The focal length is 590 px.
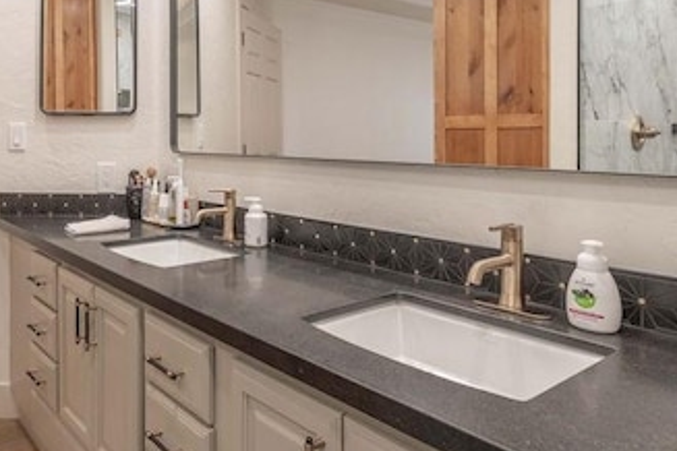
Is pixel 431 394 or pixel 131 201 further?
pixel 131 201

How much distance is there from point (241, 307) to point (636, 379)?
67cm

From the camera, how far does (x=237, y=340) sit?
1.09 meters

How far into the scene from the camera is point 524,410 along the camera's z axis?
83 centimetres

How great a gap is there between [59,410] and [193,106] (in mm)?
1180

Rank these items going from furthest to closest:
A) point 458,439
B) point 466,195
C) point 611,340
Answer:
point 466,195 → point 611,340 → point 458,439

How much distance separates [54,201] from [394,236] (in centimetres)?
157

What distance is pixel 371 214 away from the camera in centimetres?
165

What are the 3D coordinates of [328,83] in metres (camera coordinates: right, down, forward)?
(-0.04, -0.42, 1.72)

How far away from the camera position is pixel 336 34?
1673 mm

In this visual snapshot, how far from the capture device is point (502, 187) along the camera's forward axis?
1.38 metres

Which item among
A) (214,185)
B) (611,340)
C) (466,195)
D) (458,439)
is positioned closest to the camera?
(458,439)

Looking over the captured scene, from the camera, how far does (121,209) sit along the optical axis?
2392 millimetres

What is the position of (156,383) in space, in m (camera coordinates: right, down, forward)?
(-0.43, 0.37, 1.38)

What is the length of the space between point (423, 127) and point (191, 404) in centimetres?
84

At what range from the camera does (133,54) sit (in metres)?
2.35

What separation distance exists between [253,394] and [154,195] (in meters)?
1.32

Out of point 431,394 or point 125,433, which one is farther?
point 125,433

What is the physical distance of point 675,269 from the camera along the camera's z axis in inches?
45.8

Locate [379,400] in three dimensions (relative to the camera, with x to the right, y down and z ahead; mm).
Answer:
(48, 232, 848)

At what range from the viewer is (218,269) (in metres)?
1.55

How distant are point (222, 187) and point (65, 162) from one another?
0.78m

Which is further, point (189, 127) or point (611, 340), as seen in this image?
point (189, 127)
